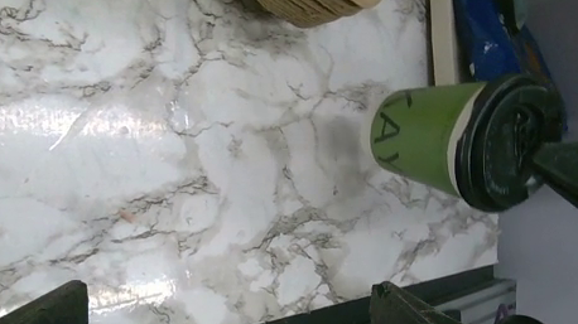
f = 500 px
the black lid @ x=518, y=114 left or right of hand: right
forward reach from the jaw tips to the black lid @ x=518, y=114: 17.0 cm
